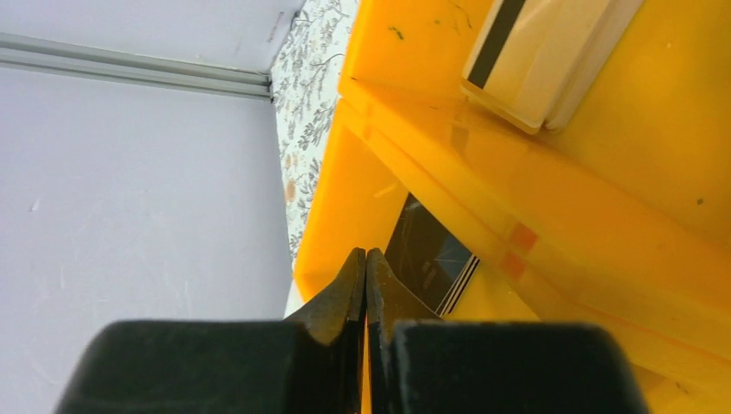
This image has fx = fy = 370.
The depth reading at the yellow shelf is 114 mm.
